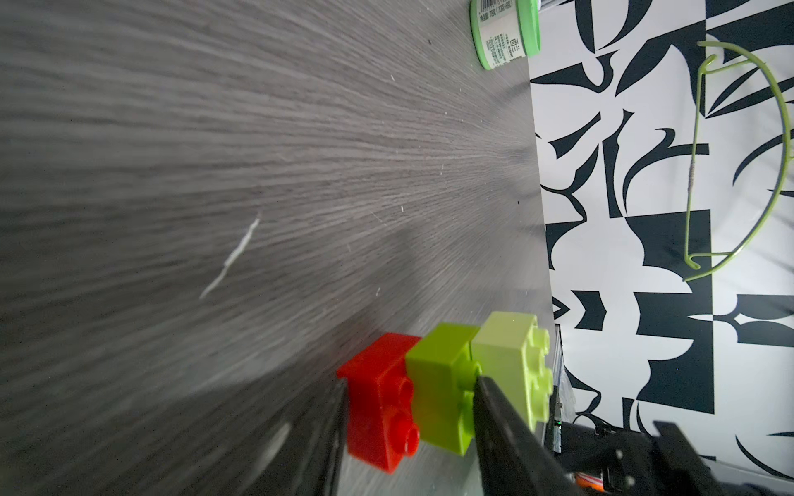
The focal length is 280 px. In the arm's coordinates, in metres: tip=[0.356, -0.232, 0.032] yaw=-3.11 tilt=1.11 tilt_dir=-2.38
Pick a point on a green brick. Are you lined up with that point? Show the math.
Green brick: at (442, 369)
Going straight down, the gripper lands at: (402, 397)
Offset right in the image: about -0.002 m
Offset up in the image: about 0.011 m
Image right, in the arm's axes = (cos(yaw), sin(yaw)) = (cos(-3.11), sin(-3.11)) = (-1.000, -0.032)
Image up, in the arm's axes = (-sin(yaw), cos(yaw)) = (0.032, -1.000)
Move = offset right * image right + offset up * image up = -0.002 * (-1.000, -0.032) + 0.011 * (0.032, -1.000) = (0.002, -0.011) m
Target = tip + move = (0.356, -0.232) + (0.002, -0.011) = (0.358, -0.243) m
Distance to move = sqrt(0.002^2 + (-0.011)^2) = 0.011 m
Lined up (within 0.02 m)? 0.011 < 0.02, so yes
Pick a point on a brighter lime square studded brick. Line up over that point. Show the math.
Brighter lime square studded brick: at (511, 343)
Going straight down, the gripper lands at: (402, 397)
Offset right in the image: about 0.016 m
Offset up in the image: about 0.018 m
Image right, in the arm's axes = (cos(yaw), sin(yaw)) = (cos(-3.11), sin(-3.11)) = (-1.000, -0.032)
Image up, in the arm's axes = (-sin(yaw), cos(yaw)) = (0.032, -1.000)
Move = offset right * image right + offset up * image up = 0.016 * (-1.000, -0.032) + 0.018 * (0.032, -1.000) = (-0.015, -0.019) m
Target = tip + move = (0.356, -0.232) + (-0.015, -0.019) = (0.341, -0.251) m
Distance to move = sqrt((-0.015)^2 + (-0.019)^2) = 0.024 m
Lined up to begin with (within 0.02 m)? 0.024 >= 0.02, so no
